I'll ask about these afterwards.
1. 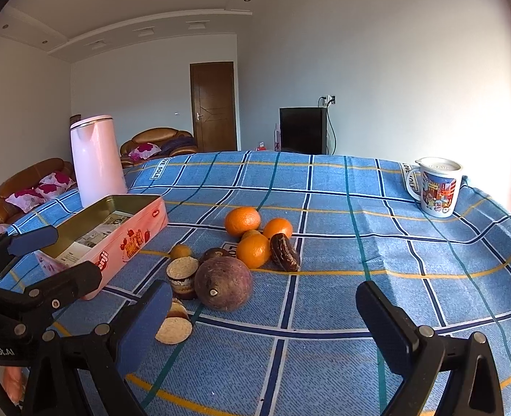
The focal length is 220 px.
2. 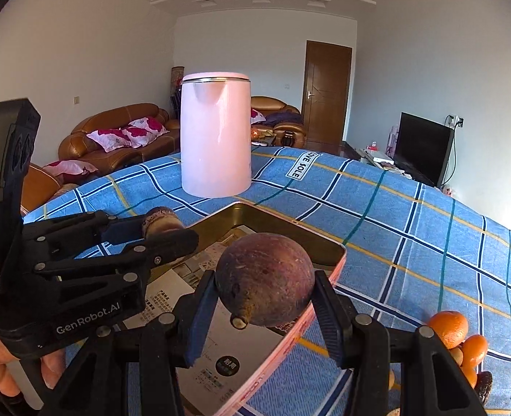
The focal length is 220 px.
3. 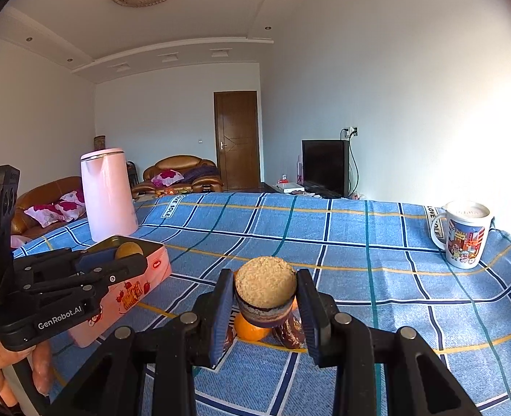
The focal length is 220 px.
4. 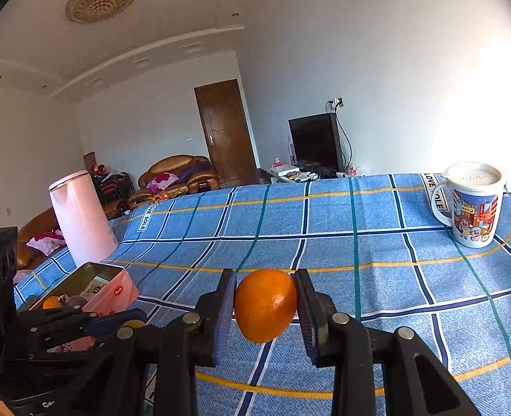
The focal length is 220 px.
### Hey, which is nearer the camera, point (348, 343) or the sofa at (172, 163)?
point (348, 343)

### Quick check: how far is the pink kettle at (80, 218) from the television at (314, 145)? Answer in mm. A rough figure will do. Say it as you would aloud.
one thousand six hundred ninety-nine millimetres

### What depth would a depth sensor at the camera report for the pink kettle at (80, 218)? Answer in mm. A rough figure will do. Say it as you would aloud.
three hundred ninety-five millimetres

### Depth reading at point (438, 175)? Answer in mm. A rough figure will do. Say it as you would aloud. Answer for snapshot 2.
one thousand one hundred forty-four millimetres

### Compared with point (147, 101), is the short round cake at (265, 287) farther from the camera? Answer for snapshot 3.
no

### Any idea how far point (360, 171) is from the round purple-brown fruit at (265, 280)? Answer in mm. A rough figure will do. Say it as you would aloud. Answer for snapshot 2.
three hundred seventy-two millimetres

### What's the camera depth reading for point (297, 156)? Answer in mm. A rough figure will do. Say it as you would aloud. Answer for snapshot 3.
two thousand eight hundred twenty-seven millimetres

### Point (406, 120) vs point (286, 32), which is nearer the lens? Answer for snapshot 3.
point (406, 120)

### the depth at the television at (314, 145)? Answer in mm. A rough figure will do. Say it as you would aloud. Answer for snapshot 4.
one thousand seven hundred forty-three millimetres

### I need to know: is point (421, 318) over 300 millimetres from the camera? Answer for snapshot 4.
no

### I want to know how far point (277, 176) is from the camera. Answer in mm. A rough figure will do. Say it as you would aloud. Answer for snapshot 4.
two thousand two hundred seventeen millimetres

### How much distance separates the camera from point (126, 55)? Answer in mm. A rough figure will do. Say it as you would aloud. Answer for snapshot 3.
two thousand six hundred eighty-seven millimetres

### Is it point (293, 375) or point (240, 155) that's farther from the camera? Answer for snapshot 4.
point (240, 155)

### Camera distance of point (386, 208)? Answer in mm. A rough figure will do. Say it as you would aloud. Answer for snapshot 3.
four hundred two millimetres

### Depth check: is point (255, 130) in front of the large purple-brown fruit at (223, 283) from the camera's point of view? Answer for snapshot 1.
no

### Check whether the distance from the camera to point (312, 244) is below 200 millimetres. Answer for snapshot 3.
no

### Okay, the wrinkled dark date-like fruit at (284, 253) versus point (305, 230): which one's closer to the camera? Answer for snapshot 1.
the wrinkled dark date-like fruit at (284, 253)

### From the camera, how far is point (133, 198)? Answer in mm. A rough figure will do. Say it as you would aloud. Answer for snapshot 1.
three hundred sixty millimetres

